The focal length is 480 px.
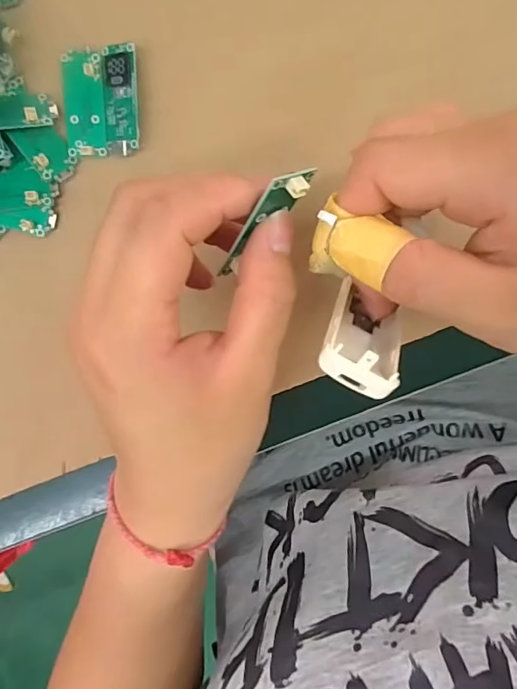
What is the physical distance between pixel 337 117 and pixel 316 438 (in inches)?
7.64

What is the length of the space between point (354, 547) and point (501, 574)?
57 millimetres

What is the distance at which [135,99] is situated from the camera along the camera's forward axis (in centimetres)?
22.1

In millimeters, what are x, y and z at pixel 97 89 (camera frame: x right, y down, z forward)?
(-78, -125, 225)

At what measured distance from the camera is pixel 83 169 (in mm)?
235

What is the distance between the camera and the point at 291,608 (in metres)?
0.205

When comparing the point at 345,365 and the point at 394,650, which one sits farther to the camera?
the point at 394,650

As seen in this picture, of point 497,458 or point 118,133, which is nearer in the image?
point 118,133

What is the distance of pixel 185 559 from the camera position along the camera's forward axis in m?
0.180

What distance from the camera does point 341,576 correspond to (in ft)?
0.672

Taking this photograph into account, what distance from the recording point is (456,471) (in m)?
0.255

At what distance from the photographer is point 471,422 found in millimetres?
292

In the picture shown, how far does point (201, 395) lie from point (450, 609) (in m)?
0.118

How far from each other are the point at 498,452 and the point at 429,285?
171 mm

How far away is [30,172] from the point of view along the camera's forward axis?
0.234 meters

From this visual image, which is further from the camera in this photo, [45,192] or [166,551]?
[45,192]

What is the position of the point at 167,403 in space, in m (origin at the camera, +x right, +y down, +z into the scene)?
(-0.027, 0.017, 0.147)

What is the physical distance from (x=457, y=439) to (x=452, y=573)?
4.65 inches

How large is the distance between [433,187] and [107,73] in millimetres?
179

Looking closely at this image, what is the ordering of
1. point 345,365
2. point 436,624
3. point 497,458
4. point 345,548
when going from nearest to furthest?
point 345,365 < point 436,624 < point 345,548 < point 497,458

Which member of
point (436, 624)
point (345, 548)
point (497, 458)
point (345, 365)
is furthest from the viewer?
point (497, 458)

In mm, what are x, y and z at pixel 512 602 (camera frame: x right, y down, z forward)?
(88, 88, 172)

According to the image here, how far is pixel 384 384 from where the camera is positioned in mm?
144
